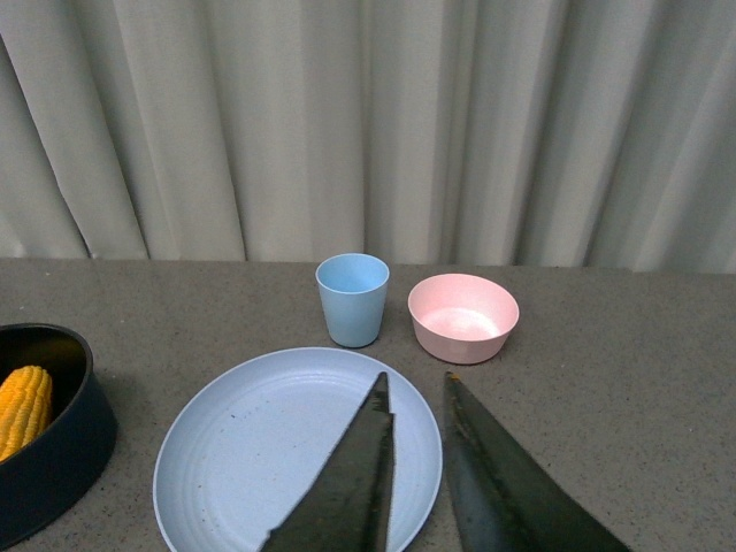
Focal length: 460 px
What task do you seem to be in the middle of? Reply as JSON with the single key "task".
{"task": "tabletop pick-and-place with toy corn and dishes"}

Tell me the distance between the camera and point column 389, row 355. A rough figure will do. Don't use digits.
four hundred ninety-seven millimetres

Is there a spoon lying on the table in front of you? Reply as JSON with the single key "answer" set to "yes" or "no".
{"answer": "no"}

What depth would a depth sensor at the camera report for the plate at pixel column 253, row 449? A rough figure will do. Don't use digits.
three hundred eighty-nine millimetres

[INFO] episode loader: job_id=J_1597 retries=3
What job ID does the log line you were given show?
The job ID in the log line is J_1597.

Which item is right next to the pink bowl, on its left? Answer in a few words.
the light blue cup

